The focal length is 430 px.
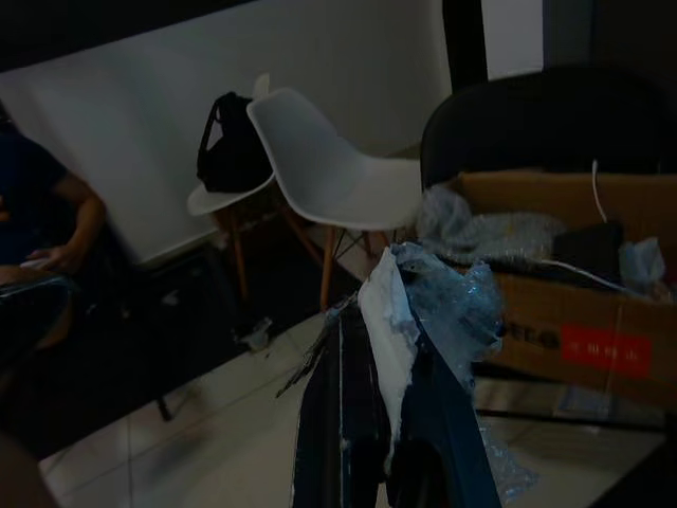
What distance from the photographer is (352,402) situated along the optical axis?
7.0 centimetres

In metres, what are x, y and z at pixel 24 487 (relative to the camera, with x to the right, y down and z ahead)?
(-0.600, 0.458, 0.827)

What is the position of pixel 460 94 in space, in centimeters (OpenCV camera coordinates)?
(22.6, -28.4, 79.5)

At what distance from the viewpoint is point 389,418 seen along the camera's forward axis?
6.8 centimetres

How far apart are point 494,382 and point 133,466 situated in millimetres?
946

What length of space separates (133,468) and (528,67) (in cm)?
131.0

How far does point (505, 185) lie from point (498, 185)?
0.012 meters

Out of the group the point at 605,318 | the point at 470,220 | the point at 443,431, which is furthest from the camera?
the point at 470,220

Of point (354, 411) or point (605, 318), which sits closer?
point (354, 411)

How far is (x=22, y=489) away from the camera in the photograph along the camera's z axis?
821mm

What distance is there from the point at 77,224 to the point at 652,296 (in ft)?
4.182

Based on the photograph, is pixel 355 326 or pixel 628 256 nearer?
pixel 355 326

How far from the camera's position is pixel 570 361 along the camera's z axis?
1.698 ft

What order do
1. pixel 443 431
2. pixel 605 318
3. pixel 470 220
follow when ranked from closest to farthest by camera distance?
pixel 443 431 < pixel 605 318 < pixel 470 220

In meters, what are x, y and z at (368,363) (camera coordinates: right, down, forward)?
(0.006, 0.021, 0.079)

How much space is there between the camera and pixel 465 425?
0.222ft

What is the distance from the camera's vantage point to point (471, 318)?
0.112 metres

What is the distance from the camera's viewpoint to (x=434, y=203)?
0.684 metres

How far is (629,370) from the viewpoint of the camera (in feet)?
1.570

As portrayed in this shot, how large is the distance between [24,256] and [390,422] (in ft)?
4.095

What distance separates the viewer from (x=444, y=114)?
80.5cm

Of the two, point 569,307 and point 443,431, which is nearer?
point 443,431

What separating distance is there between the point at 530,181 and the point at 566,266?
9.76 inches
